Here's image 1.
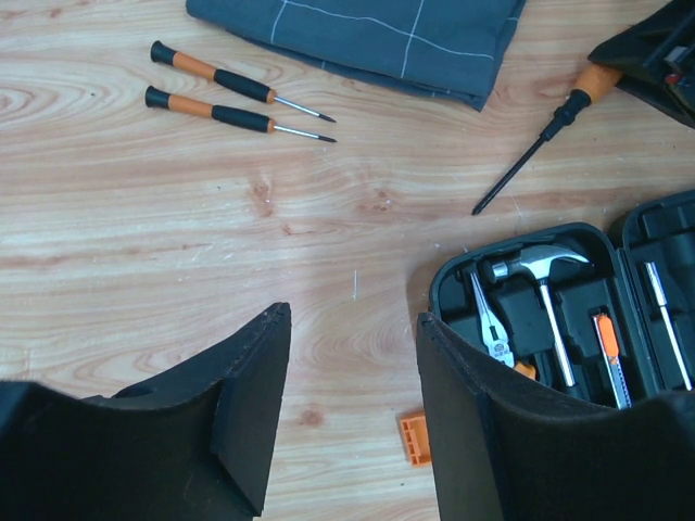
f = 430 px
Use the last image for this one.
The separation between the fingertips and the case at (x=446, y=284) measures 0.183 metres.
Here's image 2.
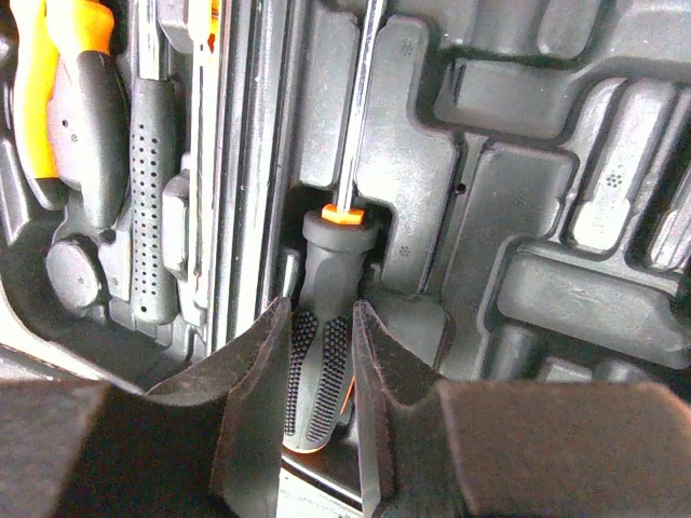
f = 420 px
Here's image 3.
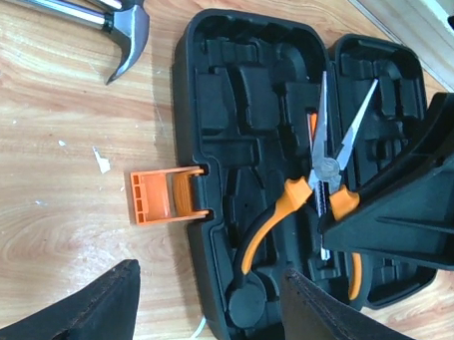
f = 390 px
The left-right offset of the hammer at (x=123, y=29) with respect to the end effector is 0.059 metres left.
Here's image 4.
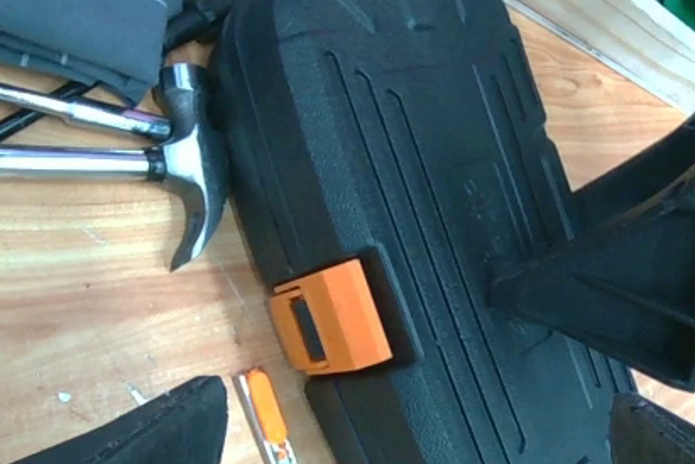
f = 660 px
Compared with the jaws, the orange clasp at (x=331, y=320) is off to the left.
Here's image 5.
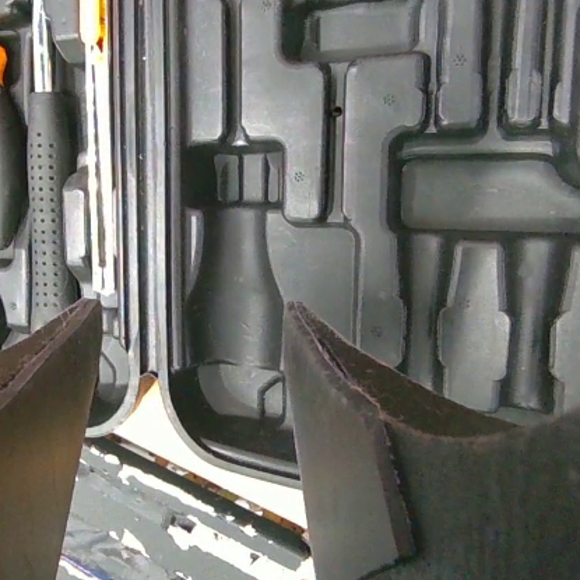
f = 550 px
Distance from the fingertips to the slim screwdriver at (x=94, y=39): 0.116 metres.
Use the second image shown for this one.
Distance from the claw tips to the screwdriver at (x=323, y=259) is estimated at 0.028 metres.
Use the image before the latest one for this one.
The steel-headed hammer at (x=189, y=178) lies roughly 0.136 metres from the fingertips.
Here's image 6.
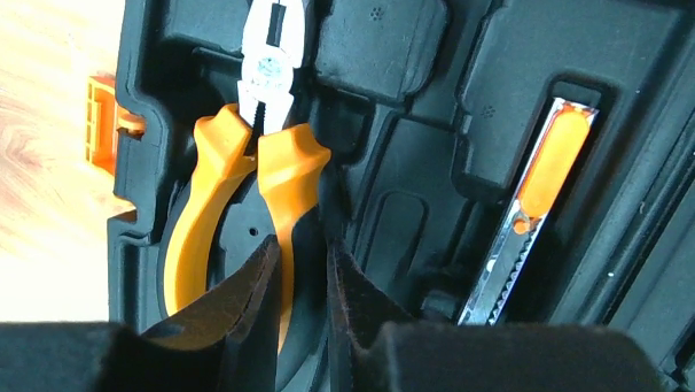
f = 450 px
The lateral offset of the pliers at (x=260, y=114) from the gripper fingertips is 0.012 metres left.
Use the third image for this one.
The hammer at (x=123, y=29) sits 0.247 metres from the camera.
